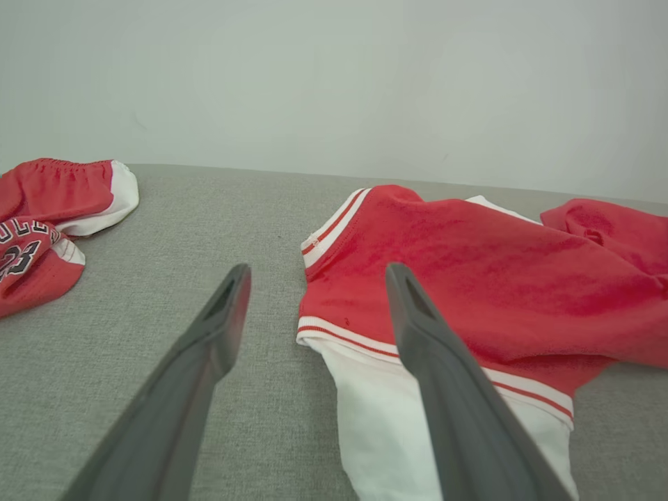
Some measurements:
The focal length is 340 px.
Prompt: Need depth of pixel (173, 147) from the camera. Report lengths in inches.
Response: 22.8 inches

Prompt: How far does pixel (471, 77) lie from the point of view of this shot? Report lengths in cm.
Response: 56.9 centimetres

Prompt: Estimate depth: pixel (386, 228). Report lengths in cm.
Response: 23.9 centimetres

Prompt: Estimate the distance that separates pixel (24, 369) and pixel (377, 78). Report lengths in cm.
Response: 57.2 centimetres

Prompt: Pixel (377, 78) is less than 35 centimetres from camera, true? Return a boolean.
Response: False

